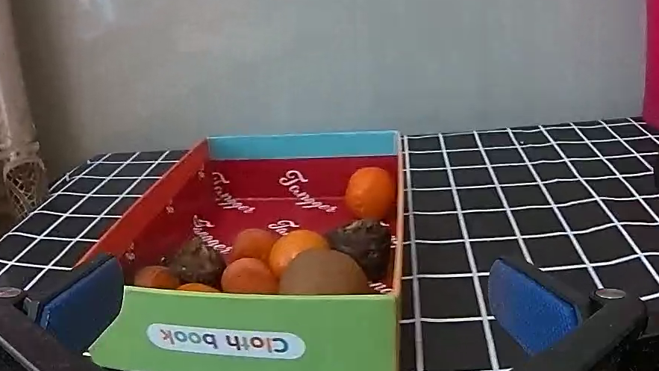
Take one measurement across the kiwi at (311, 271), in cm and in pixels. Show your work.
True size ~ 4.1 cm
Edge pixels: (283, 271), (363, 271)
Size in the image = 363 - 283 = 80 px
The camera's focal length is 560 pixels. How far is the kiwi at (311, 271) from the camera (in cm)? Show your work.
Distance = focal length * true size / size in the image = 560 * 4.1 / 80 = 28.7 cm
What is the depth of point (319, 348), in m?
0.236
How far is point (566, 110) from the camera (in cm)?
61.3
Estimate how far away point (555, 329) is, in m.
0.098
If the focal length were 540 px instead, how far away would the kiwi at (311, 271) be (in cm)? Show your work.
Distance = focal length * true size / size in the image = 540 * 4.1 / 80 = 27.7 cm
